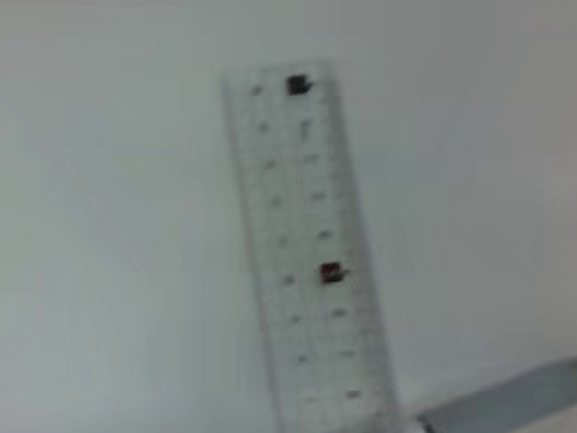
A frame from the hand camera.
Operator: What's the z-distance of the point at [187, 4] from the camera?
[A] 771 mm
[B] 281 mm
[C] 465 mm
[D] 1278 mm
Robot: B
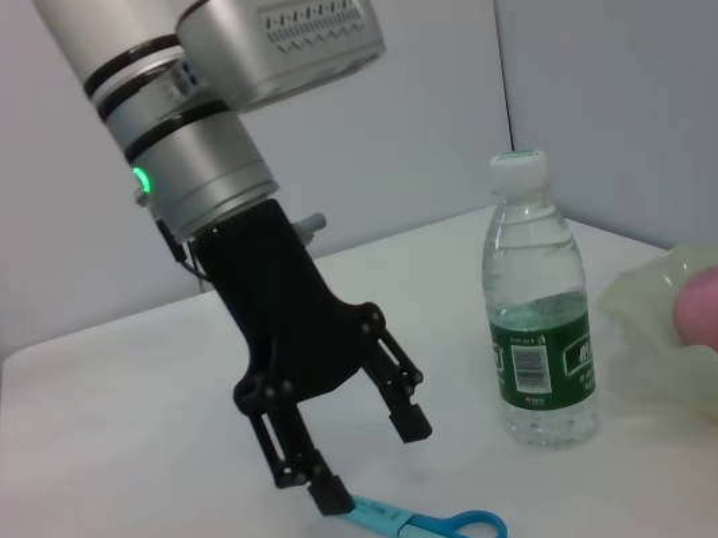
Operator: What's the z-distance of the point at [298, 349] from the camera?
[A] 59 mm
[B] 209 mm
[C] 111 mm
[D] 394 mm
Robot: D
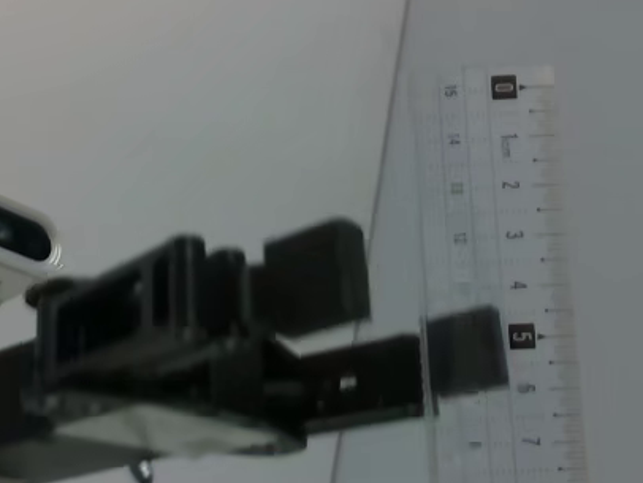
Operator: What's the z-distance of the point at [230, 34] from the camera?
[A] 134 mm
[B] 447 mm
[C] 245 mm
[D] 815 mm
Robot: D
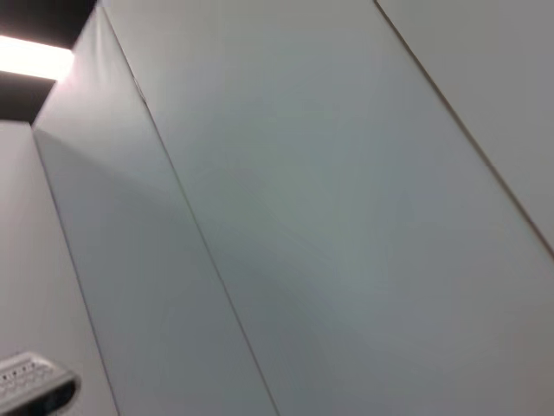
Operator: What's the z-distance of the point at [237, 49] from the camera?
[A] 725 mm
[B] 1134 mm
Robot: A
